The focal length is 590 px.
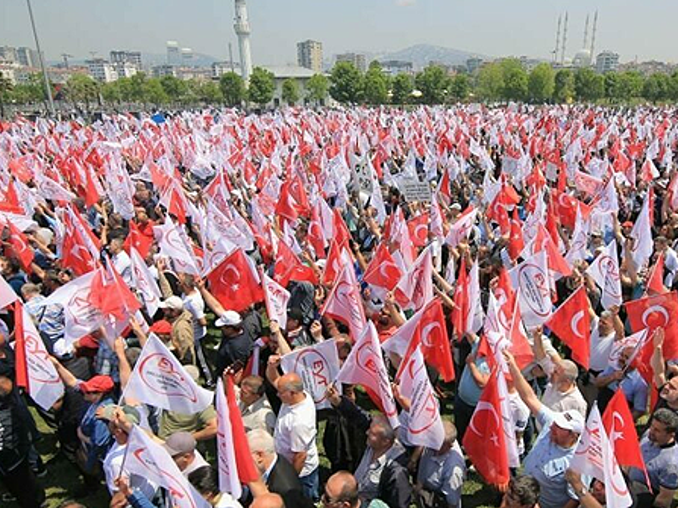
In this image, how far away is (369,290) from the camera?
8.10 m

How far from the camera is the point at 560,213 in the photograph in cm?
1142

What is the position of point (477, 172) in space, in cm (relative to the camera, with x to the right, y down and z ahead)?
(446, -264, 1859)

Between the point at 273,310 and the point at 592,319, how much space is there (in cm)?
344

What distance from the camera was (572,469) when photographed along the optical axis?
3667 mm

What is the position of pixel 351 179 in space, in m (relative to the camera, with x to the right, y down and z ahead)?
(0.40, -2.18, 17.48)

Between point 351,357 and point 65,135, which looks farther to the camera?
point 65,135

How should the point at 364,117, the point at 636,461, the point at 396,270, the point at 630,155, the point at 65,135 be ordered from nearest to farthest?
1. the point at 636,461
2. the point at 396,270
3. the point at 630,155
4. the point at 65,135
5. the point at 364,117

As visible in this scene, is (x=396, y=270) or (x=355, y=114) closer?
(x=396, y=270)

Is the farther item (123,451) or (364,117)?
(364,117)

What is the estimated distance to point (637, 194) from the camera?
551 inches

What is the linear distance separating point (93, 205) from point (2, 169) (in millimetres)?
5810

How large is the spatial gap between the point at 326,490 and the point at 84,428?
9.01ft

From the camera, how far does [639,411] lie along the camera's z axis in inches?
210

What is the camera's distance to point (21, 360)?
5.36 metres

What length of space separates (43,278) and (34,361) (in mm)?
3657

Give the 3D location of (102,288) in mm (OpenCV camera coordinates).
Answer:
(-2471, 378, 6559)

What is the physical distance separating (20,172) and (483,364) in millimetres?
15337

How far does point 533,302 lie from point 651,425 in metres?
2.71

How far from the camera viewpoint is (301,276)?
8.12 metres

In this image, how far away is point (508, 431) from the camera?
4.10 metres

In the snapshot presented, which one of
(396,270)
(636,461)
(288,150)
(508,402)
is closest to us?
(636,461)

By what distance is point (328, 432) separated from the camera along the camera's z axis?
5303mm
